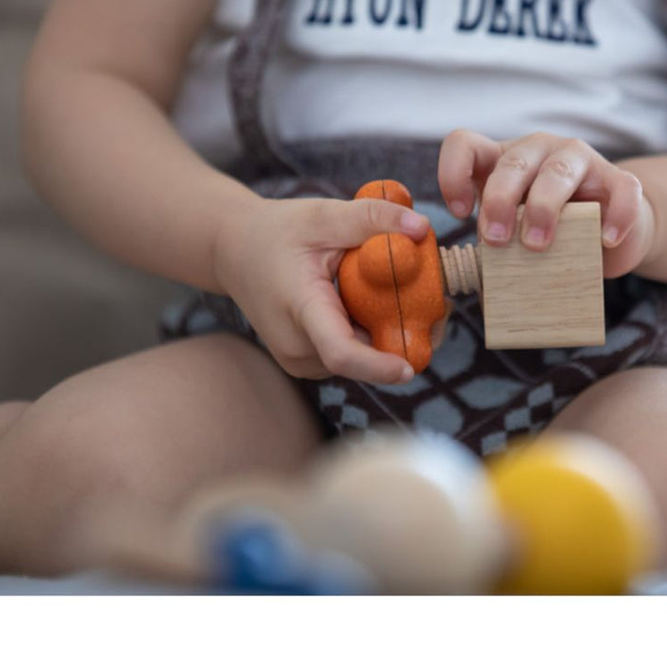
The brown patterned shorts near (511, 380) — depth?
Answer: 68.1 centimeters from the camera.
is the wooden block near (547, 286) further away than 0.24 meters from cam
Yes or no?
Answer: Yes.
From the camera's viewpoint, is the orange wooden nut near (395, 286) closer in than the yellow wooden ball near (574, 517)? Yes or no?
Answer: No.
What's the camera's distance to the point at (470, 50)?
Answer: About 73.0 centimeters from the camera.
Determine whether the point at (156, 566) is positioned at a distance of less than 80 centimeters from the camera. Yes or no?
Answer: Yes.
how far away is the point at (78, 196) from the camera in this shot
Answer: The camera is 75.0 centimeters from the point at (78, 196).
